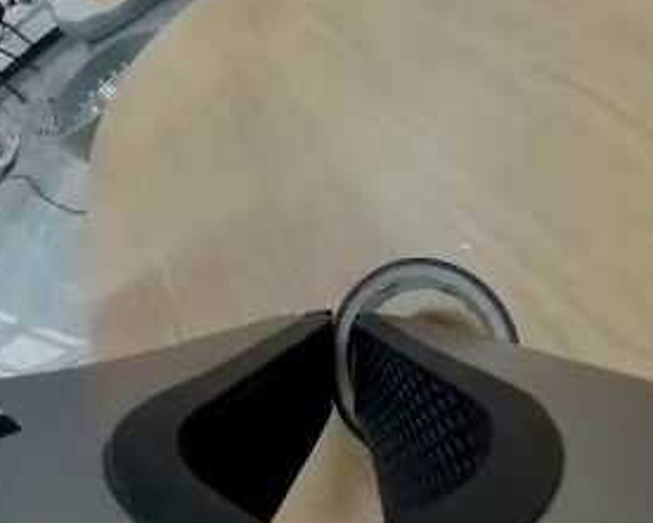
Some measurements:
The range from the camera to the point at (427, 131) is 0.161m.
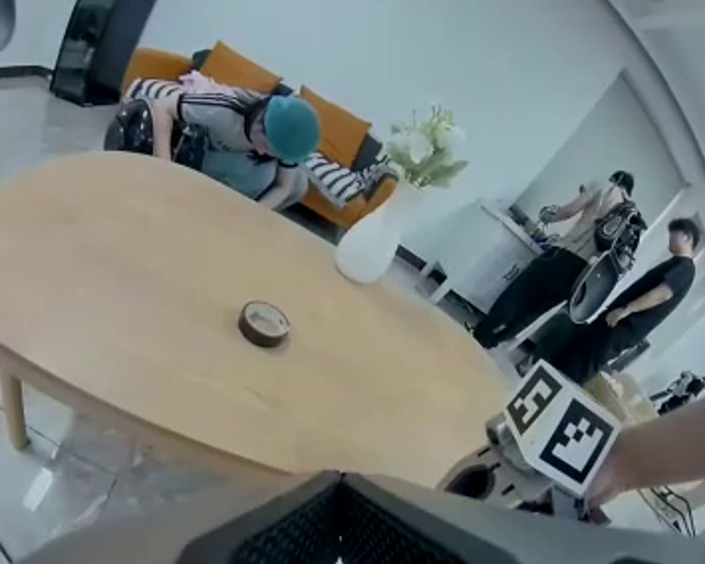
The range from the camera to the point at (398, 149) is 0.445m.
